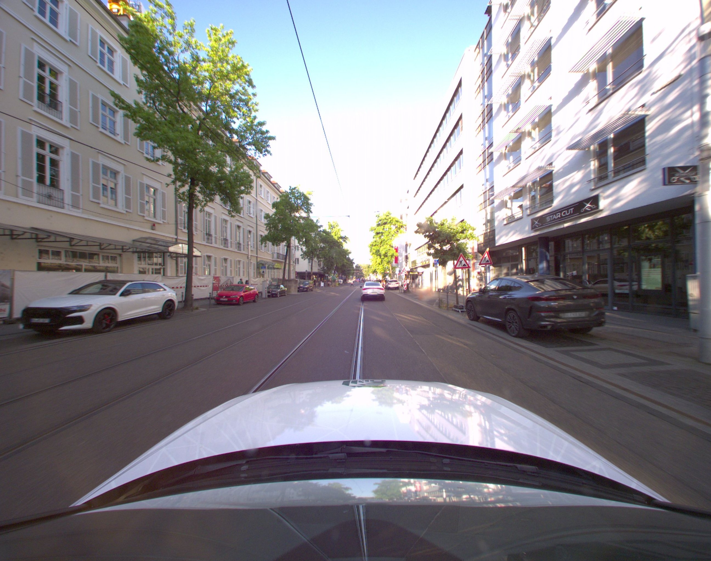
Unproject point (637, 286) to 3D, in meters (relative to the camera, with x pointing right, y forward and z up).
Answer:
(10.38, 9.96, -0.29)

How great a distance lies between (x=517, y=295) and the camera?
7207 mm

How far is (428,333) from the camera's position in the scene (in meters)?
7.55

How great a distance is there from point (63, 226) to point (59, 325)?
25.4 ft

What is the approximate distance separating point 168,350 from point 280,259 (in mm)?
37480

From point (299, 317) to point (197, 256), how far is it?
12.5m

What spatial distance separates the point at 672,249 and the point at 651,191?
7.87 ft

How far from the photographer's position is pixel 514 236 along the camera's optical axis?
615 inches

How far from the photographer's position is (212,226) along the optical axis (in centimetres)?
2486

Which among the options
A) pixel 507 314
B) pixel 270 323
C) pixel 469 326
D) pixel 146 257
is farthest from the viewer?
pixel 146 257

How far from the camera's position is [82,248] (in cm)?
1332

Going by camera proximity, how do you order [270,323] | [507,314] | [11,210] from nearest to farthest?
[507,314], [270,323], [11,210]

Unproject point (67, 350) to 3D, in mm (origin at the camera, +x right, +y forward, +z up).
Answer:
(-6991, 6340, -1681)

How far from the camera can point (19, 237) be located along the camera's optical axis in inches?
424

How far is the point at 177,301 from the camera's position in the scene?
486 inches

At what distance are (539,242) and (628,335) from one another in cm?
895

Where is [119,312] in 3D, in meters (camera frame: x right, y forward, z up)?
(-8.41, 9.27, -1.14)

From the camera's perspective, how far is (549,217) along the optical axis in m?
12.5

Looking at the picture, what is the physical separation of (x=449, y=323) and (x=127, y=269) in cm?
1829

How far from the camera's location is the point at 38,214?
11569 mm

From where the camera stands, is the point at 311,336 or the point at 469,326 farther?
the point at 469,326

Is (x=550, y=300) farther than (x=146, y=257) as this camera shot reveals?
No

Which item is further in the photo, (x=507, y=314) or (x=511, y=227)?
(x=511, y=227)
